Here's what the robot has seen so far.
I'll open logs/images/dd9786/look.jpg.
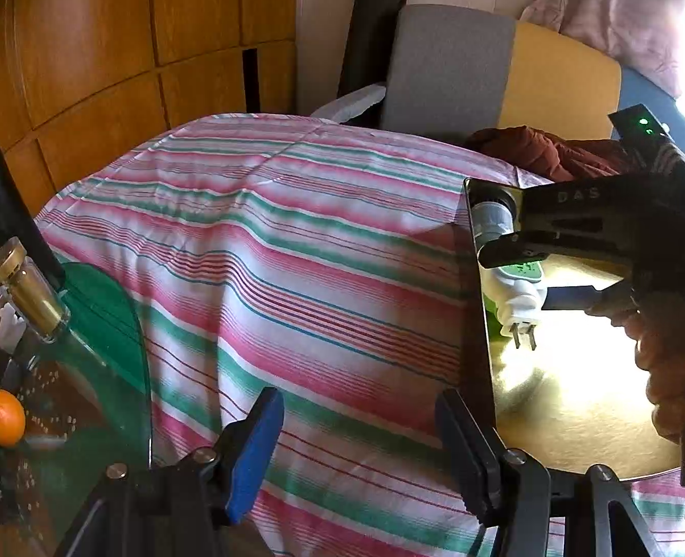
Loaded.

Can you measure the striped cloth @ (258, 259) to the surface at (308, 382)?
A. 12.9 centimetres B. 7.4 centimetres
A
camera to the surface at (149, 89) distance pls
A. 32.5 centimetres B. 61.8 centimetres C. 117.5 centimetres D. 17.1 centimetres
B
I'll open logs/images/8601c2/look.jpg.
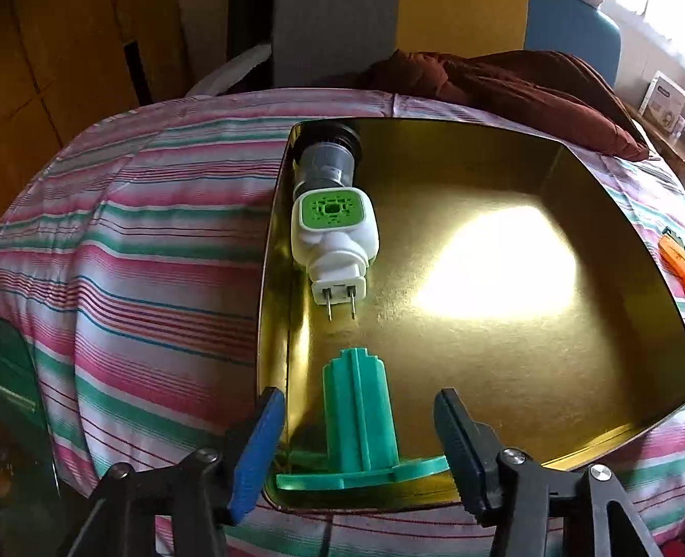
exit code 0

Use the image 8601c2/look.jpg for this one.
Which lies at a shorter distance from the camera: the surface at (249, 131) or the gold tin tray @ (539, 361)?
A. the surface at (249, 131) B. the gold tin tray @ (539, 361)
B
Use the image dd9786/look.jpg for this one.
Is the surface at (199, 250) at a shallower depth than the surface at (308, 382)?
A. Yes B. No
B
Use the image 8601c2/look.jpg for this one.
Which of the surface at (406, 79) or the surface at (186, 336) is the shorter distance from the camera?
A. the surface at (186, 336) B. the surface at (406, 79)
A
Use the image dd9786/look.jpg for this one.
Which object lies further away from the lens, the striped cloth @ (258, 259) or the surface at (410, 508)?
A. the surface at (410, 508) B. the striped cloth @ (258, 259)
B
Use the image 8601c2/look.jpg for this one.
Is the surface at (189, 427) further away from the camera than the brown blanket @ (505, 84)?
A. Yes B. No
B
